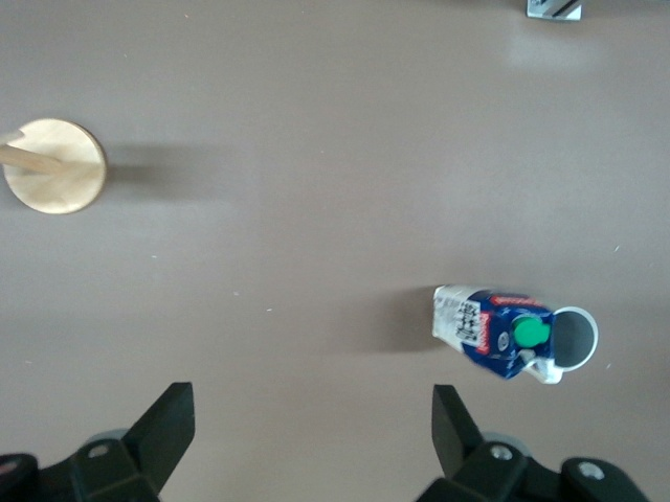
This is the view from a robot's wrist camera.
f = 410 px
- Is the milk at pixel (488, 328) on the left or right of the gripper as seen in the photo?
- Right.
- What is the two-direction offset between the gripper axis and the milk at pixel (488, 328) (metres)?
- 0.173 m to the right, 0.042 m down.
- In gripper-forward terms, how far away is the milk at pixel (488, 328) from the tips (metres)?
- 0.273 m.
